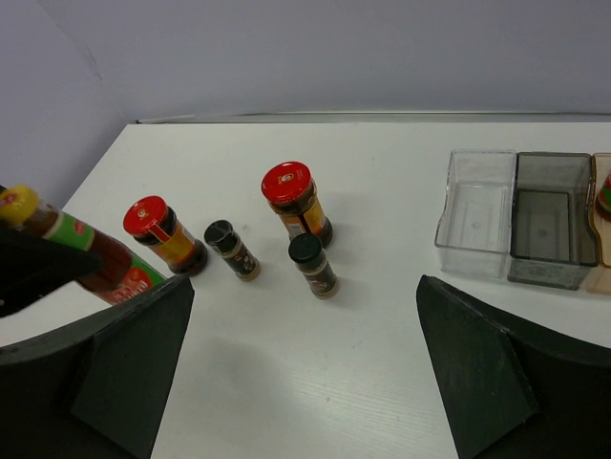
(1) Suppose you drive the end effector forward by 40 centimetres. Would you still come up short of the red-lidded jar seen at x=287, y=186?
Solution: no
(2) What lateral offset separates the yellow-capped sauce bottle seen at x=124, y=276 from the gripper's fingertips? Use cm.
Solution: 17.1 centimetres to the left
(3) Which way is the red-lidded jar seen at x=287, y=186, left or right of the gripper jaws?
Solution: left
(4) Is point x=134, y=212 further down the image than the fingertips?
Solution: no
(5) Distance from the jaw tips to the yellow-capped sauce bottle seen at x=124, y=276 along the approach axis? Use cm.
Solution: 11.7 centimetres
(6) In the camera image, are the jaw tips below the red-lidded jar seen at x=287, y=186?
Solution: yes
